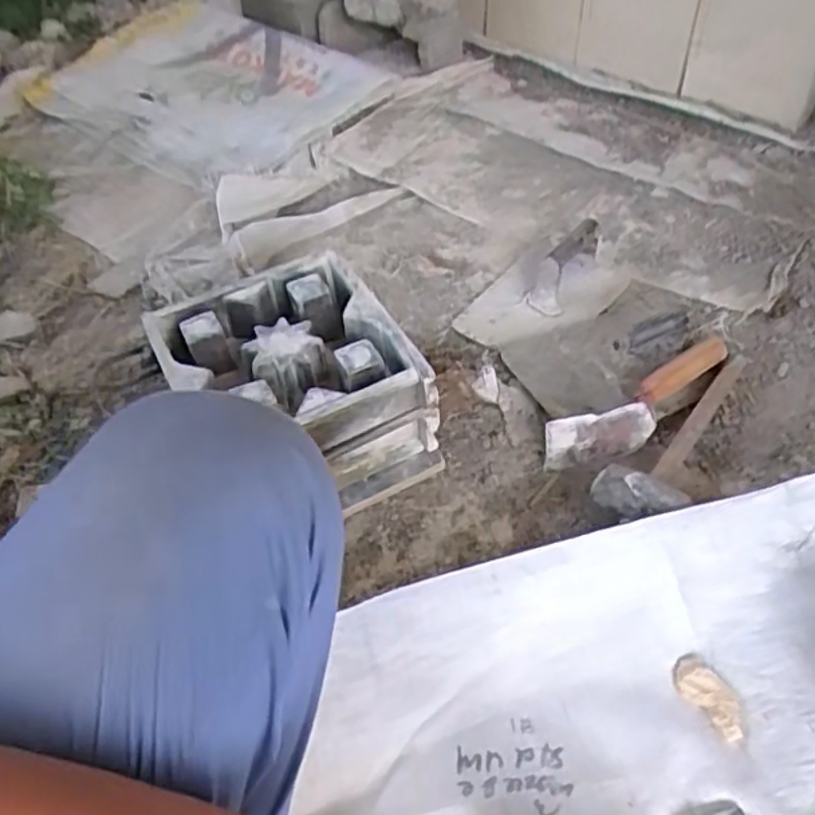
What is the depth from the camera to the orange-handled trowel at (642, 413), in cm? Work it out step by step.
Edges: (544, 452), (727, 355)
Physical size across the line of sight ≈ 22.7 cm
Apparent size = √((727 - 544)² + (452 - 355)²) = 207 px
Focal length ≈ 780 px
Depth = focal length · physical size / apparent size = 780 · 22.7 / 207 = 85.5 cm
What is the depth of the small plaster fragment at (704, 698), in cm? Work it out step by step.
Edges: (674, 663), (744, 734)
Physical size across the line of sight ≈ 8.6 cm
Apparent size = √((744 - 674)² + (734 - 663)²) = 100 px
Depth = focal length · physical size / apparent size = 780 · 8.6 / 100 = 67.1 cm
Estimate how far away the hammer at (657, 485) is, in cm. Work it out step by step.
Edges: (589, 494), (745, 360)
Physical size across the line of sight ≈ 21.7 cm
Apparent size = √((745 - 589)² + (494 - 360)²) = 206 px
Depth = focal length · physical size / apparent size = 780 · 21.7 / 206 = 82.2 cm
